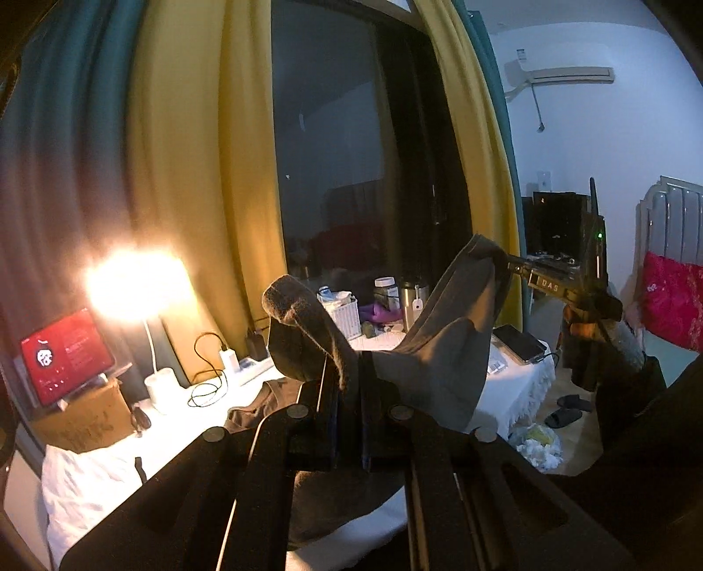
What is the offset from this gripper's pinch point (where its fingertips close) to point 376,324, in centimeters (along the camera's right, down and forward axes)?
(8.3, 7.7, 72.9)

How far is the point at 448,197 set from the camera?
112.6 centimetres

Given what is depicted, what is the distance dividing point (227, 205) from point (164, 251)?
20.1 cm

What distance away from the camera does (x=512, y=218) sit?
101.7 centimetres

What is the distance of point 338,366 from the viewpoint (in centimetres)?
10.7

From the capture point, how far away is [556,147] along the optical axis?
1.478 metres

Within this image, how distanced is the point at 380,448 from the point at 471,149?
1.185 meters

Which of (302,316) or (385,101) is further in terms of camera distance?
(385,101)

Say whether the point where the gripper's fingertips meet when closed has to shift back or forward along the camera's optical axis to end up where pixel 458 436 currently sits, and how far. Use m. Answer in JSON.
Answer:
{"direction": "back", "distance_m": 0.059}

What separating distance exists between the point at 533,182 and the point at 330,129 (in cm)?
173.4

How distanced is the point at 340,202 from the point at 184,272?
0.735m

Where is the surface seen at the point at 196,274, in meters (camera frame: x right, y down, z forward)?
(-0.361, -0.035, 0.560)

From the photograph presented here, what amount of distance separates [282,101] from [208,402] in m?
1.051

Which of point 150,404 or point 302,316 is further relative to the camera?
point 150,404

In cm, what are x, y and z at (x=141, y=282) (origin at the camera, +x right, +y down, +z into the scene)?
(-46.6, -1.6, 47.0)

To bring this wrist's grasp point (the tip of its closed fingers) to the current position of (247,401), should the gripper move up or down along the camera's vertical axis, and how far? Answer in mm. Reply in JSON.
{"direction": "down", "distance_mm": 226}

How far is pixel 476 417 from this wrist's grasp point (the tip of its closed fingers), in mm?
431

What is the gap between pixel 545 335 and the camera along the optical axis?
143.0 cm

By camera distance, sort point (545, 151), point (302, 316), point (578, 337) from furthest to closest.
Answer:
point (545, 151) > point (578, 337) > point (302, 316)

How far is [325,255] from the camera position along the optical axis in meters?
1.070

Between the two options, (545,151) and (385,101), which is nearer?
(385,101)

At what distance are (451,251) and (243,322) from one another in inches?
36.89

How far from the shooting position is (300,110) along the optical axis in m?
0.902

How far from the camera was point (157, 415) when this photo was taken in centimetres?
47.7

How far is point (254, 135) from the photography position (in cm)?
53.6

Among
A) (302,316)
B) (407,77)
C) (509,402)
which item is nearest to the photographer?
(302,316)

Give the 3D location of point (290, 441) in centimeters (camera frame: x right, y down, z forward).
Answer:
(-1.8, 4.5, 7.1)
